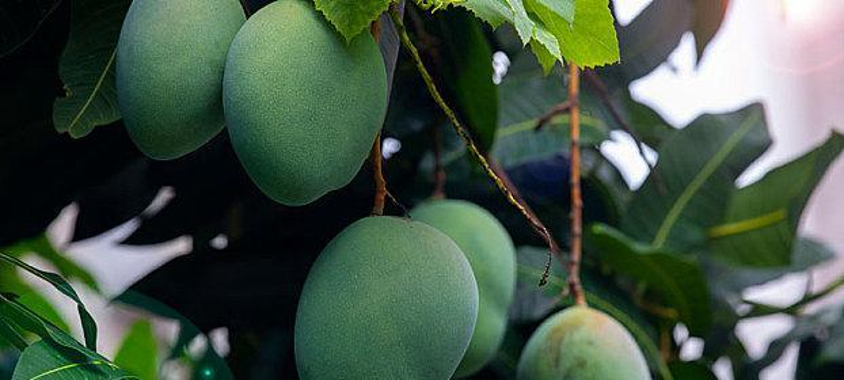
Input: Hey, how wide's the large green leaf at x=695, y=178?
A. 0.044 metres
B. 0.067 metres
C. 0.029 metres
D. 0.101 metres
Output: B
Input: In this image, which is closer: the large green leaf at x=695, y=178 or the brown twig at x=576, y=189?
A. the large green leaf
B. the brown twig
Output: B
